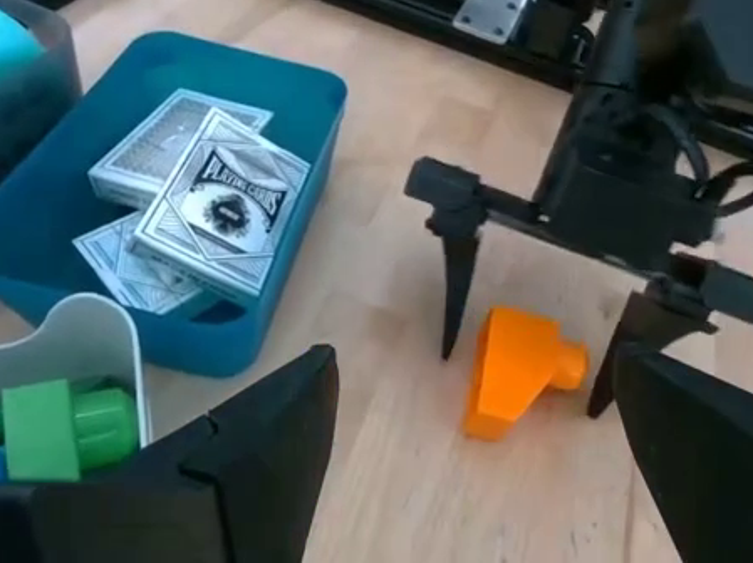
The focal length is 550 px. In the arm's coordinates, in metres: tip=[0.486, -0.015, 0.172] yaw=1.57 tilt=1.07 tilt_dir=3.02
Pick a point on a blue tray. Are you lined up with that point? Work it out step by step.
Blue tray: at (14, 253)
Where the gripper would land if it went straight down: (363, 558)
Offset right in the picture: about -0.173 m
Offset up in the picture: about 0.107 m
Picture right, in the arm's axes = (cos(yaw), sin(yaw)) = (cos(1.57), sin(1.57)) = (0.001, 1.000)
Picture up, in the arm's axes = (-sin(yaw), cos(yaw)) = (-1.000, 0.001)
Move = offset right * picture right + offset up * picture up = -0.173 * (0.001, 1.000) + 0.107 * (-1.000, 0.001) = (-0.107, -0.173) m
Target = tip + move = (0.486, -0.015) + (-0.107, -0.173) = (0.379, -0.188) m
Length of the move = sqrt((-0.107)^2 + (-0.173)^2) = 0.203 m
Lined up (within 0.02 m)? 0.203 >= 0.02, so no
